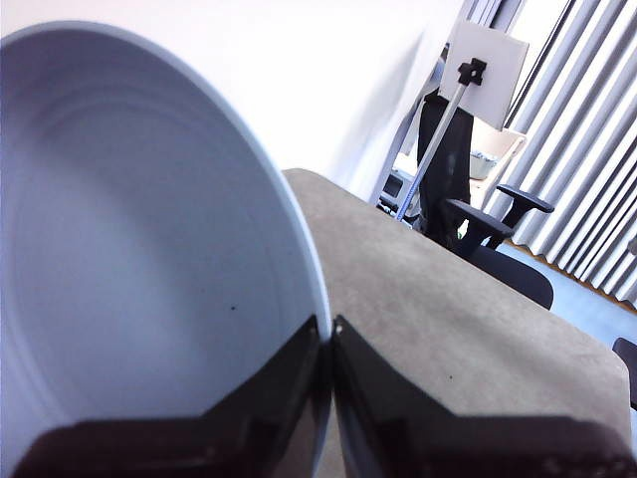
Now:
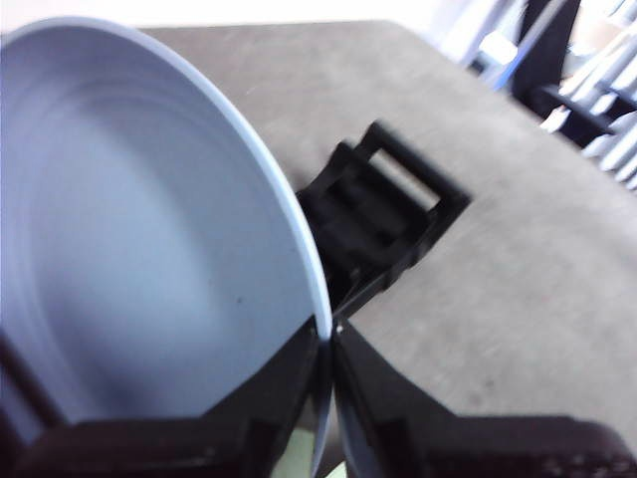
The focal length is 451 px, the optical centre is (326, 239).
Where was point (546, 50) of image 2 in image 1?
[447, 163]
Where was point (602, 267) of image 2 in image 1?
[484, 371]
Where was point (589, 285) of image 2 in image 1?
[471, 391]
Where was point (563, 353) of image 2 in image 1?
hidden
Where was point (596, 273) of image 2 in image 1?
[478, 378]
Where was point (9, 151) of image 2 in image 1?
out of view
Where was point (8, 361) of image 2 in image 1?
out of view
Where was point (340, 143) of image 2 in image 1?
hidden
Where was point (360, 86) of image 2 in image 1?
hidden
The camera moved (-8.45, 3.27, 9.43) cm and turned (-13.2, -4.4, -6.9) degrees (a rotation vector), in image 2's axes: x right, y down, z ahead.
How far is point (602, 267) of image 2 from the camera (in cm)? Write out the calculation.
Same point in image 1: (484, 371)
Lens distortion: small
Without the rotation = (484, 371) rotated by (13.2, 4.4, 6.9) degrees = (505, 285)
Parallax in x = 505 - 602 = -97 px
Pixels from centre = 505 - 326 = 179 px
Depth = (focal length · move right - pixels from centre · move ahead) / parallax = (451 · (-8.45) - 179 · 9.43) / (-97) = (-3810.95 - 1687.97) / (-97) = -5498.92 / (-97) = 56.7 cm
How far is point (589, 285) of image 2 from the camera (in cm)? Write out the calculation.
Same point in image 1: (471, 391)
Lens distortion: small
Without the rotation = (471, 391) rotated by (13.2, 4.4, 6.9) degrees = (489, 302)
Parallax in x = 489 - 589 = -100 px
Pixels from centre = 489 - 326 = 163 px
Depth = (focal length · move right - pixels from centre · move ahead) / parallax = (451 · (-8.45) - 163 · 9.43) / (-100) = (-3810.95 - 1537.09) / (-100) = -5348.04 / (-100) = 53.5 cm
